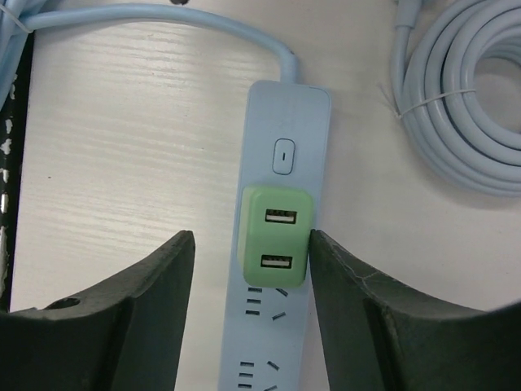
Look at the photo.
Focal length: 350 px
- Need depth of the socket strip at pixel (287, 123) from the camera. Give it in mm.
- Along the camera's viewing axis, the socket strip at pixel (287, 123) is 181 mm out.
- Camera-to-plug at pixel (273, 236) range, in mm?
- The depth at the plug at pixel (273, 236) is 138 mm.
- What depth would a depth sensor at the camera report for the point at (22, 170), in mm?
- The point at (22, 170) lies at roughly 208 mm from the camera.
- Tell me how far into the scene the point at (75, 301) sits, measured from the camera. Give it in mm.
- The distance between the lens and the point at (75, 301) is 76 mm.
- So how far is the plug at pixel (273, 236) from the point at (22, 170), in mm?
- The direct distance between the plug at pixel (273, 236) and the point at (22, 170) works out to 168 mm.
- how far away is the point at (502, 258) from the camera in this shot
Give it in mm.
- The camera sees the point at (502, 258) at a depth of 218 mm.
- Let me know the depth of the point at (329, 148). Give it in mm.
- In camera coordinates, the point at (329, 148) has a depth of 211 mm.
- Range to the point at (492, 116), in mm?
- The photo places the point at (492, 116) at a depth of 211 mm.
